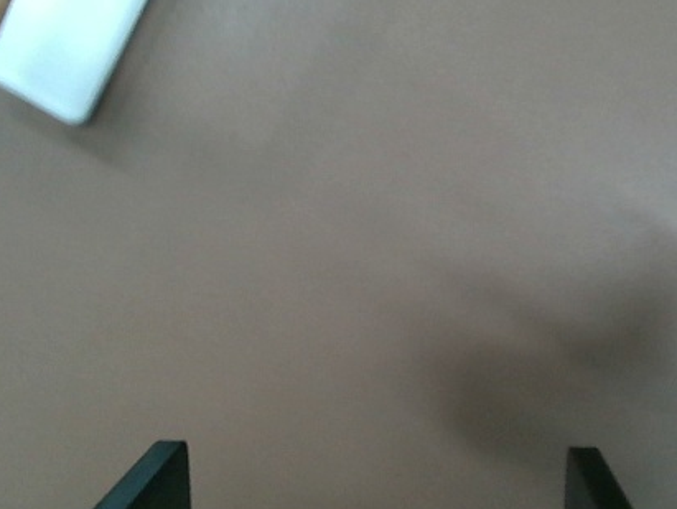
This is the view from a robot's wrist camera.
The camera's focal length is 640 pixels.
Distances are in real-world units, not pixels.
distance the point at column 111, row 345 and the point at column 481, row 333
~267 millimeters
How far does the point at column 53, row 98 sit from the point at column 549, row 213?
~342 millimeters
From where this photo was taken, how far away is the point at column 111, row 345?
~483 millimeters
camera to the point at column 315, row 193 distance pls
~445 millimeters
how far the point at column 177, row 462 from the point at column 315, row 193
~308 millimeters
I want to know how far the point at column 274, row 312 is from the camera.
~465 millimeters
